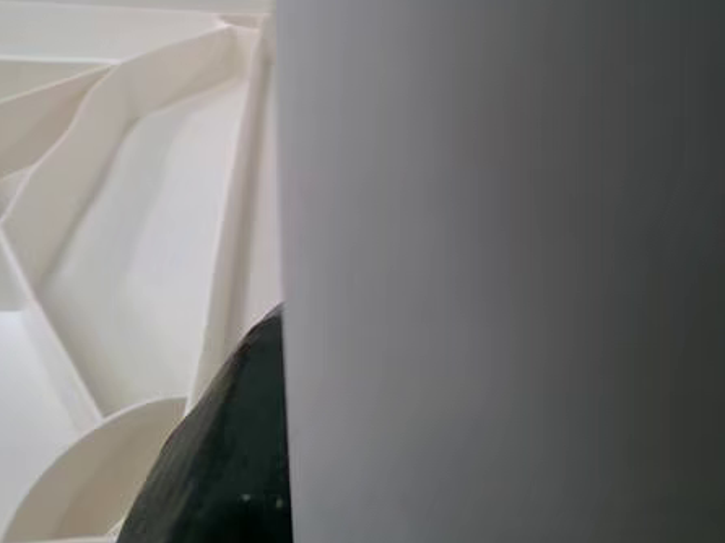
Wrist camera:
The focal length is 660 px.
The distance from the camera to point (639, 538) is 0.062 metres.
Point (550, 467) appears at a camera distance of 0.060 metres.
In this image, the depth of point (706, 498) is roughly 0.060 metres.
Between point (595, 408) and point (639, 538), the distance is 0.015 metres.
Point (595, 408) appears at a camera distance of 0.057 metres.
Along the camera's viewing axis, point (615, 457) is 0.059 metres out.
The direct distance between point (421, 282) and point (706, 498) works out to 0.034 metres.
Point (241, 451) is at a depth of 0.065 metres.
